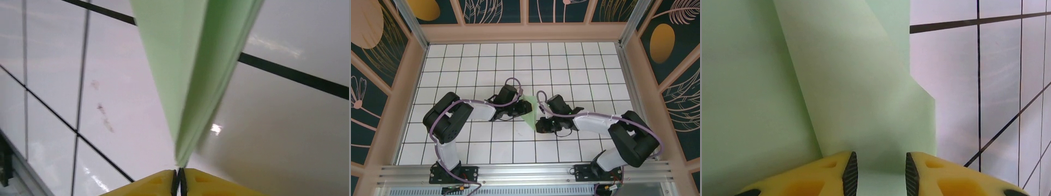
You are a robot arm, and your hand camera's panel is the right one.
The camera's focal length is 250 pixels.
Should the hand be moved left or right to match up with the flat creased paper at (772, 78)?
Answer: left
